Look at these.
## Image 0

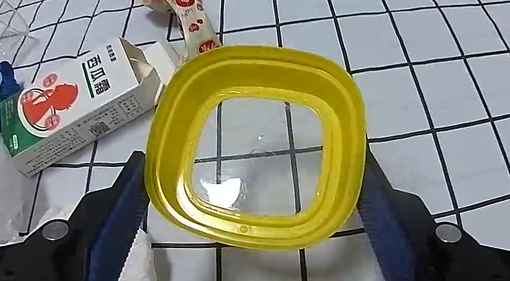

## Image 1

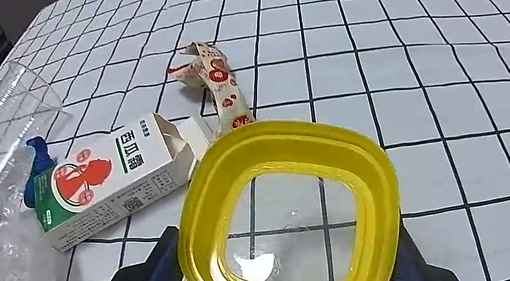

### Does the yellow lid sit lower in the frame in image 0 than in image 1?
No.

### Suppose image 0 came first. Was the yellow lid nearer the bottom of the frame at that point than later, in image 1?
No.

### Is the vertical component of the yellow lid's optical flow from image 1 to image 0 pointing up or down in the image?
Up.

